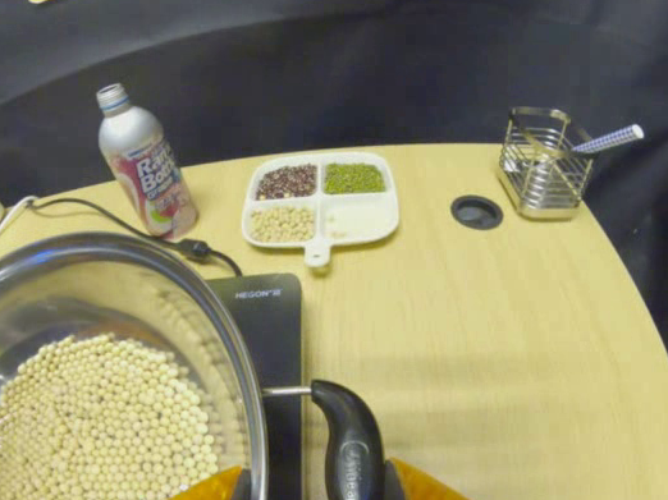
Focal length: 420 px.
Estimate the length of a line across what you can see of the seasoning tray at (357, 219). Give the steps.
True span ≈ 16.0 cm
Edges: (242, 214), (397, 205)
Span in pixels = √((397 - 242)² + (214 - 205)²) = 155 px
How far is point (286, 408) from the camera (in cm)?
24.6
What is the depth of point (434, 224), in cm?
38.2
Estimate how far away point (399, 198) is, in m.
0.41
